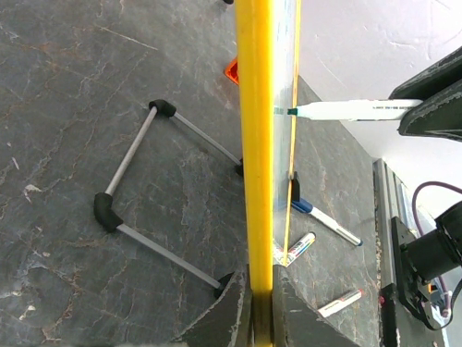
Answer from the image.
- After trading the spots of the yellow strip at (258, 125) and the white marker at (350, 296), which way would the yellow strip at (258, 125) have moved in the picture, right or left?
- Right
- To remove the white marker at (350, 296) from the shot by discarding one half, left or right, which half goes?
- Right
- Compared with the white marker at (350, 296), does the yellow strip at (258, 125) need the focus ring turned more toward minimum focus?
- Yes
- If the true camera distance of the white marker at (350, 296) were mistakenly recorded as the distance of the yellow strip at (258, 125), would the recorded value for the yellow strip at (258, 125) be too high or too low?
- Too high
